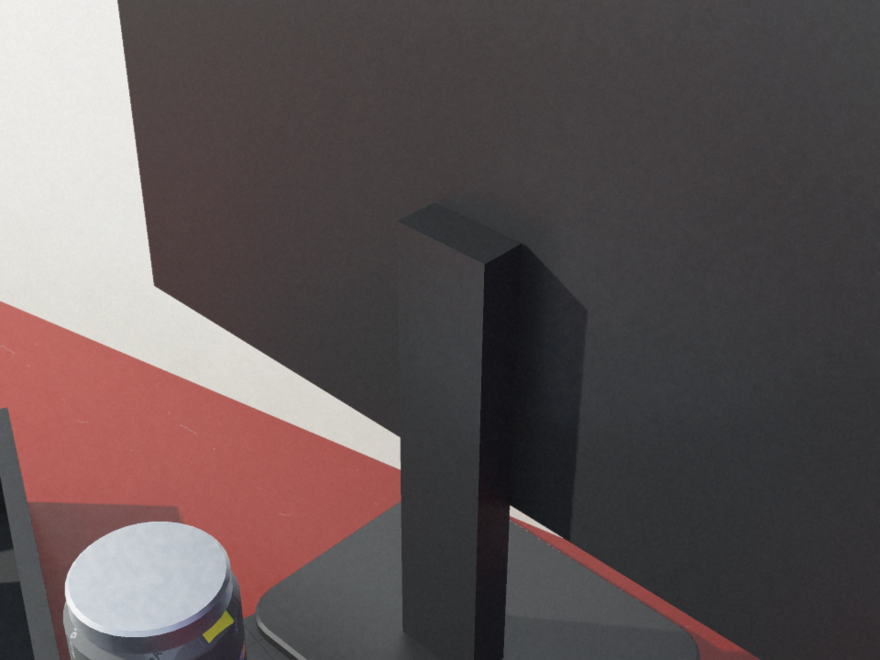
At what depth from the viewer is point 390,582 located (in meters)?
0.84

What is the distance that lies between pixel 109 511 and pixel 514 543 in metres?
0.26

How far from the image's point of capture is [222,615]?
0.68 metres

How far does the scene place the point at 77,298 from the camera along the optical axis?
54.04 inches

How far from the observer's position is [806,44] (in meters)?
0.50

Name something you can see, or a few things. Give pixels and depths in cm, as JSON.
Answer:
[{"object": "jar", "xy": [154, 597], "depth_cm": 66.7}]

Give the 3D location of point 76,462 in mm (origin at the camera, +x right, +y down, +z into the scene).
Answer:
(-245, 89, 953)

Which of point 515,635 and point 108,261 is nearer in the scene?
point 515,635

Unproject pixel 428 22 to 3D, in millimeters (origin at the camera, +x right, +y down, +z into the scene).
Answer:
(-5, -137, 628)

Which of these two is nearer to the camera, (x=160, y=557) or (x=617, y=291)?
(x=617, y=291)

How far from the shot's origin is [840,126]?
0.50 metres

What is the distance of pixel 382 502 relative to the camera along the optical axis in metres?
0.92

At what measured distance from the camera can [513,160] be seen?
62.6 cm

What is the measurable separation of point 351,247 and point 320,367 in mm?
97

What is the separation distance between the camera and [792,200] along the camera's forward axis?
0.53 metres

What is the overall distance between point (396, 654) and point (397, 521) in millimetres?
112

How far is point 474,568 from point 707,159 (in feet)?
0.91

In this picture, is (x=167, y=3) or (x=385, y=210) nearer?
(x=385, y=210)
